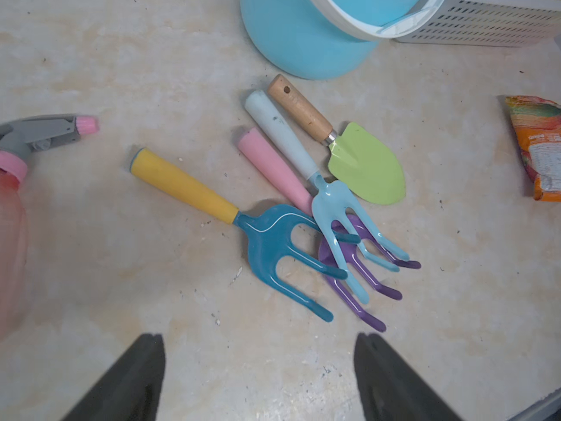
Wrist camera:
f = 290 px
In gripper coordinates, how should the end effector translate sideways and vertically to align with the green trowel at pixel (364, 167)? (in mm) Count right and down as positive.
[126, 47]
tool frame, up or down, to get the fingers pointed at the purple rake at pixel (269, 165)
down
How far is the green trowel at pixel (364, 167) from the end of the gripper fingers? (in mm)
264
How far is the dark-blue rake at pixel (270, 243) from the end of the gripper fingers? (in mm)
165
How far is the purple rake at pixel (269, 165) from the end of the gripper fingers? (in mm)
196
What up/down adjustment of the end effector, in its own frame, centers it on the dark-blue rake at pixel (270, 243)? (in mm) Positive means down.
79
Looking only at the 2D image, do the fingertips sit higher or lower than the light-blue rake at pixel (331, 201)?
lower
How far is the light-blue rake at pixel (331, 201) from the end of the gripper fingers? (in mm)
210
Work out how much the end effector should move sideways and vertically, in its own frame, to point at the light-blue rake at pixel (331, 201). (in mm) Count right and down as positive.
[80, 62]
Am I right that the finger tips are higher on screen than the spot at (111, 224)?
no
